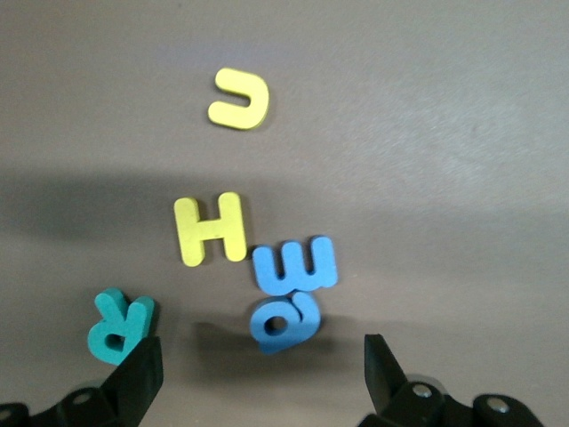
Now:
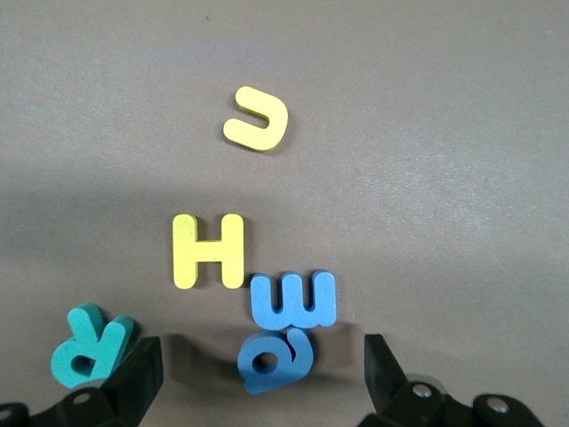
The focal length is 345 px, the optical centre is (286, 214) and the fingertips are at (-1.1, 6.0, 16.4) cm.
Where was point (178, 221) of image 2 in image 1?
[179, 205]
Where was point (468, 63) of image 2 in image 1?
[444, 11]
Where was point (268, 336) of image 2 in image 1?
[275, 301]
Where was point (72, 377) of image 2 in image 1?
[108, 353]
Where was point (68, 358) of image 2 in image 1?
[101, 337]
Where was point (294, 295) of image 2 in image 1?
[295, 262]
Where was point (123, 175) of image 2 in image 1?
[123, 169]
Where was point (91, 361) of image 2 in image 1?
[121, 338]
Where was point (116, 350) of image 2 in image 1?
[141, 326]
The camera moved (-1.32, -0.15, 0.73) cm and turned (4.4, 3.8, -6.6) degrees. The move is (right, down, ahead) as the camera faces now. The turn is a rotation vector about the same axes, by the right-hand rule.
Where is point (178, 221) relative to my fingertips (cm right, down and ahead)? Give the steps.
Match in image 1: (179, 205)
Lens distortion: small
With the camera's turn undone = (179, 205) rotated by (-4.4, -3.8, 6.6) degrees = (154, 218)
Disparity in x = 154 − 178 = -24 px
Pixels from centre = 154 − 286 = -132 px
Depth = (focal length × move right − pixels from centre × move ahead) / disparity = (345 × (-1.32) − (-132) × 0.73) / (-24) = (-455.4 − (-96.36)) / (-24) = -359.04 / (-24) = 15.0 cm
Right of the camera = (x − centre x) × depth / focal length = (178 − 286) × 15.0 / 345 = -4.7 cm
Down from the camera = (y − centre y) × depth / focal length = (221 − 214) × 15.0 / 345 = 0.3 cm
From the fingertips = (right, down, depth) − fingertips = (-4.7, 0.3, 15.0) − (-1.1, 6.0, 16.4) = (-3.6, -5.7, -1.4) cm
Is that point where the fingertips would close? no
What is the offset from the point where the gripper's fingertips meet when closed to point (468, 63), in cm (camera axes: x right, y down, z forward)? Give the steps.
Match in image 1: (444, 11)
Lens distortion: small
With the camera's turn undone = (444, 11) rotated by (-4.4, -3.8, 6.6) degrees = (431, 67)
Disparity in x = 431 − 468 = -37 px
Pixels from centre = 431 − 286 = 145 px
Depth = (focal length × move right − pixels from centre × move ahead) / disparity = (345 × (-1.32) − 145 × 0.73) / (-37) = (-455.4 − 105.85) / (-37) = -561.25 / (-37) = 15.2 cm
Right of the camera = (x − centre x) × depth / focal length = (468 − 286) × 15.2 / 345 = 8.0 cm
Down from the camera = (y − centre y) × depth / focal length = (63 − 214) × 15.2 / 345 = -6.7 cm
From the fingertips = (right, down, depth) − fingertips = (8.0, -6.7, 15.2) − (-1.1, 6.0, 16.4) = (9.1, -12.7, -1.2) cm
Is that point where the fingertips would close? no
